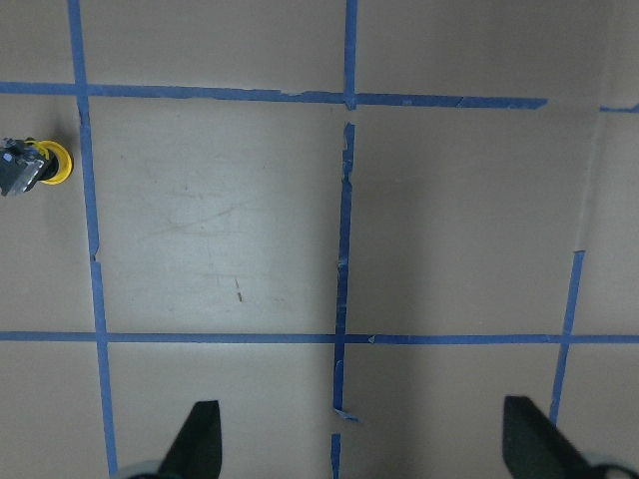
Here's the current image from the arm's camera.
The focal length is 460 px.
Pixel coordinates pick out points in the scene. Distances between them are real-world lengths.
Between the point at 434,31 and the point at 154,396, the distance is 453 millimeters.
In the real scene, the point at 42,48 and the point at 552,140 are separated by 471 millimeters, point to point.
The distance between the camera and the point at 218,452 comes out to 142 millimeters.
